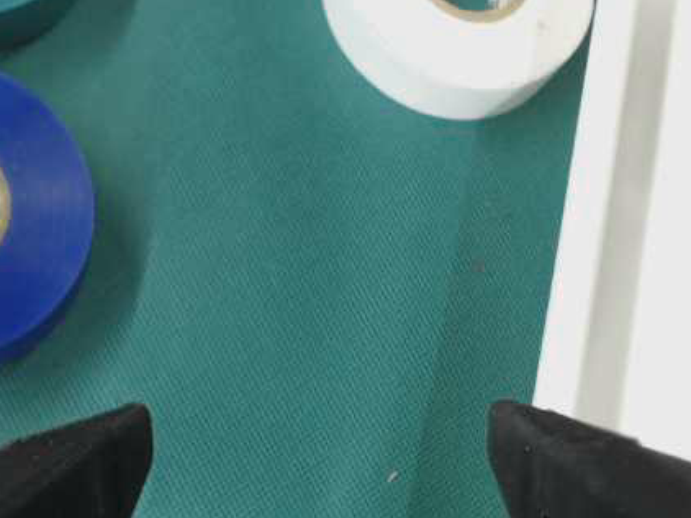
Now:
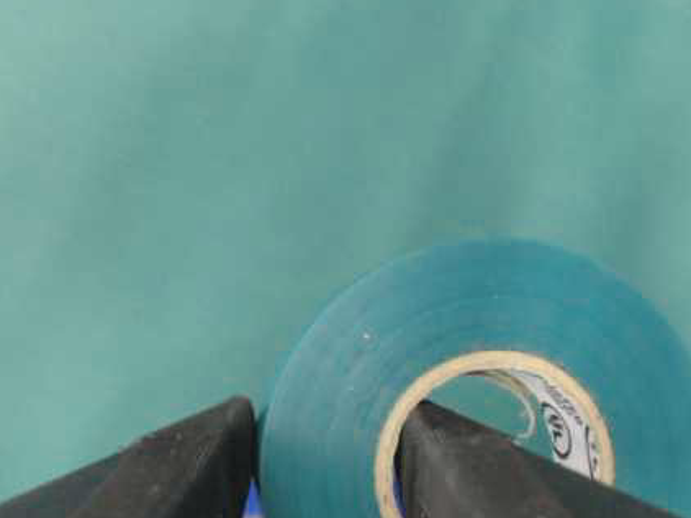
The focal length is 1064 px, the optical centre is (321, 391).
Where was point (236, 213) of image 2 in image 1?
out of view
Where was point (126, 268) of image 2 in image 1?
out of view
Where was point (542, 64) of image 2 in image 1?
out of view
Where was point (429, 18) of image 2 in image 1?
out of view
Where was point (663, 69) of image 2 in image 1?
out of view
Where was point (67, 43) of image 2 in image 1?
out of view
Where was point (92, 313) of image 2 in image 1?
out of view
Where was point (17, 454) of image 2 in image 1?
out of view
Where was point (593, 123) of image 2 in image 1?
out of view
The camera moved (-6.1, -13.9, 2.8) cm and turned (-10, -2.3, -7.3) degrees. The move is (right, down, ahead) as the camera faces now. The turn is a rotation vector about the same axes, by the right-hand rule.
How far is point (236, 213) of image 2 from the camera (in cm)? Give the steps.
Same point in image 1: out of view, so can't triangulate
Depth ~ 22.5 cm
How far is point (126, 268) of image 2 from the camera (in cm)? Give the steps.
Same point in image 1: out of view, so can't triangulate
Depth ~ 22.0 cm
